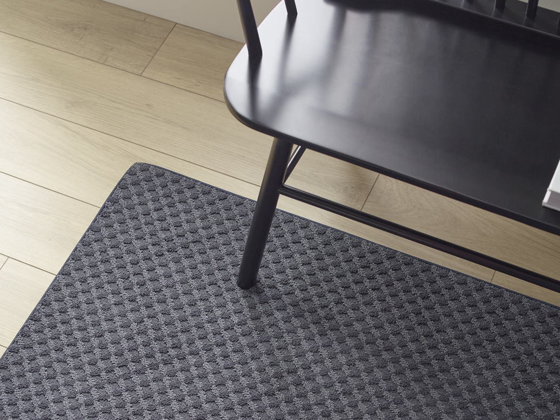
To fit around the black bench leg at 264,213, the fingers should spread 0.04 m.
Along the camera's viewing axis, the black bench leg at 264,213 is 1.99 m out.
